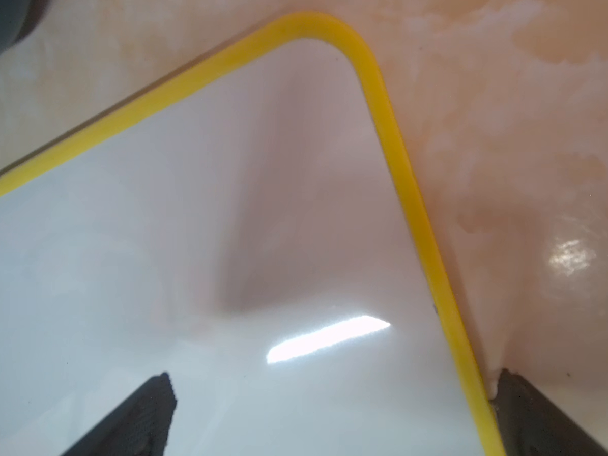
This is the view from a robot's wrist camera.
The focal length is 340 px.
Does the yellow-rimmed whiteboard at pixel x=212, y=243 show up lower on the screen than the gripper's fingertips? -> no
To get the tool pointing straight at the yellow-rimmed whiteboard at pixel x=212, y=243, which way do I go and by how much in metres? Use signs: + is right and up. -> (-0.04, 0.03)
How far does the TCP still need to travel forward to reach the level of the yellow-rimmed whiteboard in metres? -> 0.03
